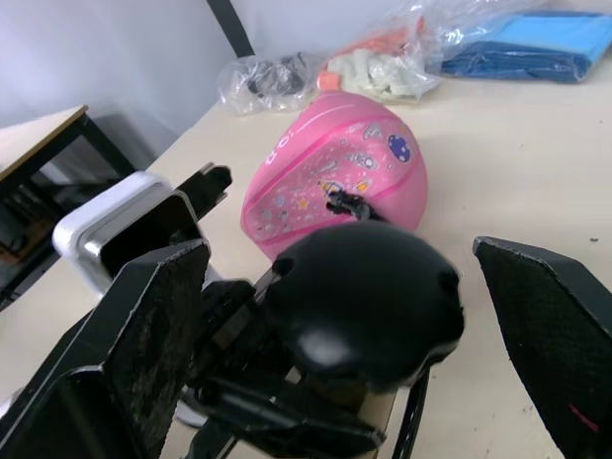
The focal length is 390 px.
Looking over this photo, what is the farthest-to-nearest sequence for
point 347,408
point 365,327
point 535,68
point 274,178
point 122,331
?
point 535,68, point 274,178, point 347,408, point 365,327, point 122,331

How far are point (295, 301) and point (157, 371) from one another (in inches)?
1.27

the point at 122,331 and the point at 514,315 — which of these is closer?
the point at 122,331

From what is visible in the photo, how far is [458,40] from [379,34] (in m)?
0.161

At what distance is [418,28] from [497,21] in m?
0.107

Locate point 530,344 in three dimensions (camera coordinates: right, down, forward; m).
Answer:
(0.046, 0.024, 0.080)

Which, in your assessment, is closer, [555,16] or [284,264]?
[284,264]

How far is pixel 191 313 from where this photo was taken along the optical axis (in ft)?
0.288

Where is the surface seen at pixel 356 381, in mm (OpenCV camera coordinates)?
(11, 33, 84)

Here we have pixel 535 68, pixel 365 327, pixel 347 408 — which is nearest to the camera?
pixel 365 327

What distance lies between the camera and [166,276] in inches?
2.96

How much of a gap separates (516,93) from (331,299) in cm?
50.3

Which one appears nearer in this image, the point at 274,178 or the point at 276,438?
the point at 276,438

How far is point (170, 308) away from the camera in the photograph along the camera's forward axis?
0.076 metres

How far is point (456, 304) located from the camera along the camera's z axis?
89 millimetres

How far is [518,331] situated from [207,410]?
107 millimetres

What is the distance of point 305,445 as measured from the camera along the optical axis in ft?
0.367

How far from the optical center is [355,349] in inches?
3.12

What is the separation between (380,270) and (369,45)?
0.622 metres

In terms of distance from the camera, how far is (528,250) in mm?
83

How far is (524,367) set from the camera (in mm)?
82

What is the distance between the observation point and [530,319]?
0.079 meters

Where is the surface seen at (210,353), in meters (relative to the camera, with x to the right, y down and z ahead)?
(-0.036, 0.047, 0.146)
